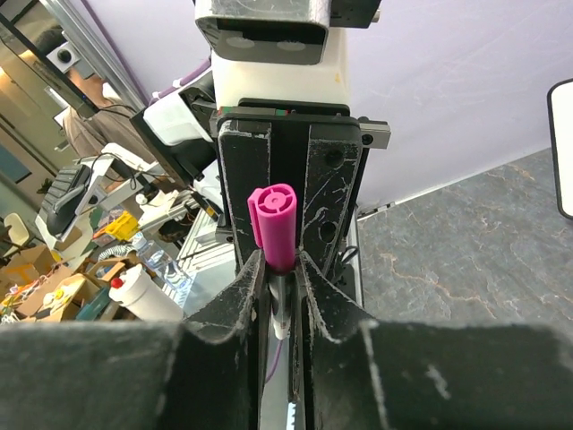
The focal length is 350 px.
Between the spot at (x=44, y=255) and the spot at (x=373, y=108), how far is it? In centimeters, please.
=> 360.2 centimetres
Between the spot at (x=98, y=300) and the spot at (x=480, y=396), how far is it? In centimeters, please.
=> 281.8 centimetres
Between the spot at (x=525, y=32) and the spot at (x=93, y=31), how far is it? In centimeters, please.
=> 77.9 centimetres
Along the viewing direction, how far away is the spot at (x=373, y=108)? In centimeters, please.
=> 70.2 centimetres
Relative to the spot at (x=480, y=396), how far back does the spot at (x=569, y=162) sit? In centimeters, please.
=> 46.7 centimetres
